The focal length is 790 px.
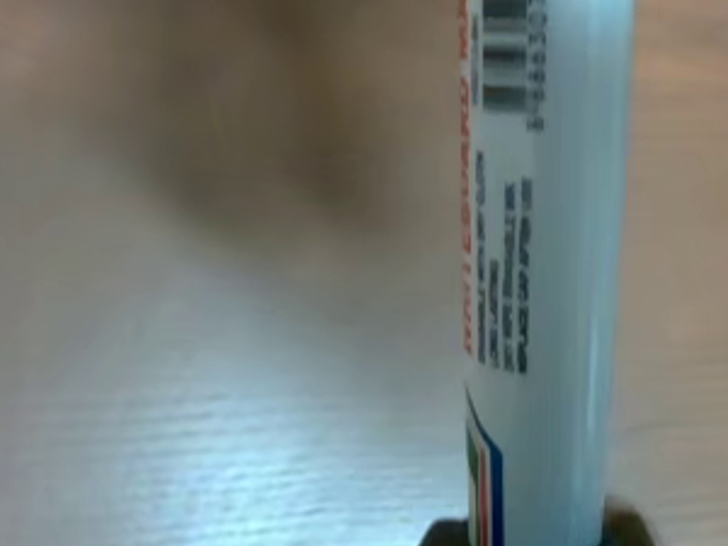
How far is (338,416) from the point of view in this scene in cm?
21.4

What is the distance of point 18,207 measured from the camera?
203 mm

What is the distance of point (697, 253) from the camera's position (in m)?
0.22

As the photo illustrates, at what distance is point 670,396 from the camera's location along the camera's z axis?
0.725ft

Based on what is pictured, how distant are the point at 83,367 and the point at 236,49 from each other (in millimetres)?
86

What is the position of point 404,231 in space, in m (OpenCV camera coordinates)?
(0.011, -0.011, 0.210)

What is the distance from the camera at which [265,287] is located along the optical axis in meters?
0.21

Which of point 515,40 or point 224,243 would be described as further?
point 224,243

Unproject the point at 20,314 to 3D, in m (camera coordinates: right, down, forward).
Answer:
(-0.080, 0.010, 0.206)

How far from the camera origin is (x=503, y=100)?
0.07 m

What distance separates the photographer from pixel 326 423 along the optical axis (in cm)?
21.4

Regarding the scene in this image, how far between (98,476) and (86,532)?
15 mm

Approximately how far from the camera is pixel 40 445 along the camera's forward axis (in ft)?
0.69

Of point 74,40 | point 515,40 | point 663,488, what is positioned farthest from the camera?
point 663,488

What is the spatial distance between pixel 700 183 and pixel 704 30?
0.04 meters

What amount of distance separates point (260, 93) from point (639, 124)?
102 mm

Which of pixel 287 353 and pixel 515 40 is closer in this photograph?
pixel 515 40

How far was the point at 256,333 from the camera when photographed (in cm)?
21.0

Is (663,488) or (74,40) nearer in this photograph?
(74,40)

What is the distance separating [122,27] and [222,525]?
4.96 inches

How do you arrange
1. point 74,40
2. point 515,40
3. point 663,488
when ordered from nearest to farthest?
point 515,40 < point 74,40 < point 663,488

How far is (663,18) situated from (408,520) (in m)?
0.16

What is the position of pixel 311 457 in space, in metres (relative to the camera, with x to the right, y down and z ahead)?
(-0.013, 0.049, 0.215)
